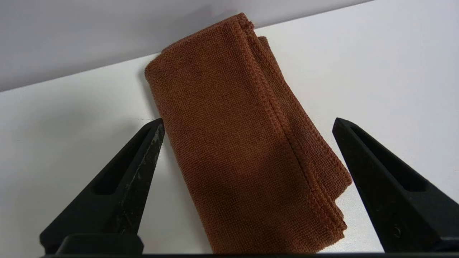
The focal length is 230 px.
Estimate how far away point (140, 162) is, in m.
0.089
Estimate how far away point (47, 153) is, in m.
0.167
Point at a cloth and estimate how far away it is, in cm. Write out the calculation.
Position in the image: (265, 173)
Edges: (182, 171), (310, 119)
Size in the image = sqrt((310 - 182)^2 + (171 - 119)^2) = 138 px
Physical size ≈ 9.3 cm
Depth = focal length * physical size / size in the image = 230 * 9.3 / 138 = 15.5 cm
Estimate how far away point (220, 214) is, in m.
0.143
